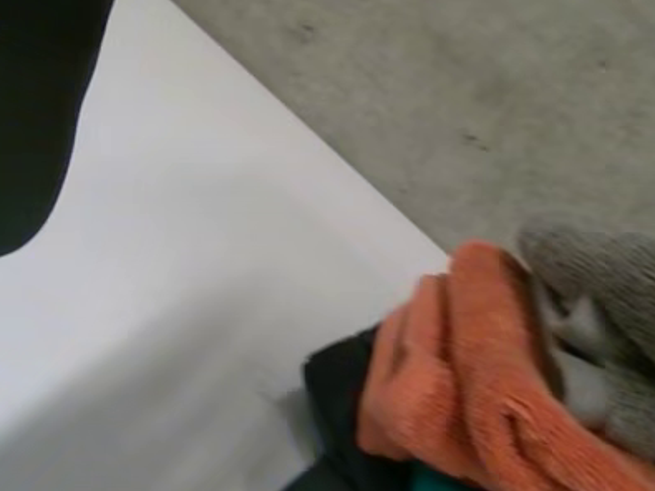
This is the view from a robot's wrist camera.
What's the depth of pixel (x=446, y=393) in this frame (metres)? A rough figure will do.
0.26
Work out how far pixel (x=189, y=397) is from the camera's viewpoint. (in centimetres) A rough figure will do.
30
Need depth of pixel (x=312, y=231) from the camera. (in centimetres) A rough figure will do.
51
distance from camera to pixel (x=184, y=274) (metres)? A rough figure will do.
0.37
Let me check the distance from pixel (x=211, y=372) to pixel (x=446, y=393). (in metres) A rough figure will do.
0.12
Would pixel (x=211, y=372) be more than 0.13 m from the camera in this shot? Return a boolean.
True
